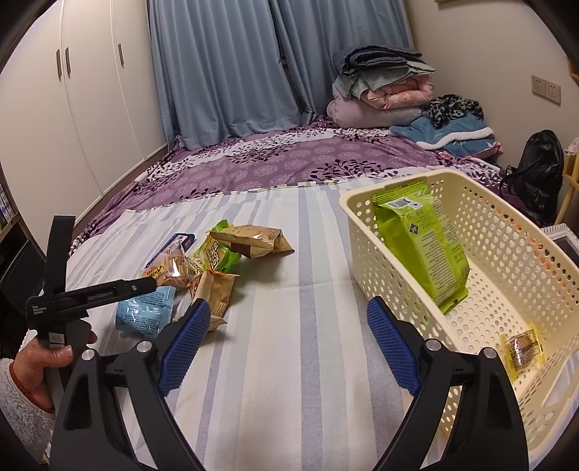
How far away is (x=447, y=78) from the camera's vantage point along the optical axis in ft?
2.768

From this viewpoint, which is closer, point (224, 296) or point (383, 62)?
point (224, 296)

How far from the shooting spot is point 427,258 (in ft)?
0.603

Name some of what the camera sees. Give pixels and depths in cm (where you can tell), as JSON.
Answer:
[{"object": "tall green bag", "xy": [423, 246], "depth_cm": 18.7}, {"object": "small yellow-wrapped bar", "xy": [523, 350]}, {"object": "cream basket", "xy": [525, 254]}]

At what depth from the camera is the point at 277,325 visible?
232 mm

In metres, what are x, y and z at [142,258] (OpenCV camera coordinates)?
(-0.305, 0.041, 0.391)

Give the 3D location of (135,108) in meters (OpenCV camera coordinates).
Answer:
(-0.943, -0.801, 0.947)

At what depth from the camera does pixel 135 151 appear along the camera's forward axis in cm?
101.7

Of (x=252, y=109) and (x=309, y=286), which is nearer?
(x=309, y=286)

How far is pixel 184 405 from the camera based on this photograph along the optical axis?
16.0cm

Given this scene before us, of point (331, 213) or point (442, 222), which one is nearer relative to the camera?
point (442, 222)

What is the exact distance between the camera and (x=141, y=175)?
41.67 inches

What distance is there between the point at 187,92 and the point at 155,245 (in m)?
1.300

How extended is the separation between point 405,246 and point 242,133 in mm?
1446

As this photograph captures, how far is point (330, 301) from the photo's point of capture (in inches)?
9.57

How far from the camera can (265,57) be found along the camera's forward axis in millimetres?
1055

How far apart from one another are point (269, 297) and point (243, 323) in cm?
4.6

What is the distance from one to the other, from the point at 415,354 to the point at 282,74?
1484 mm
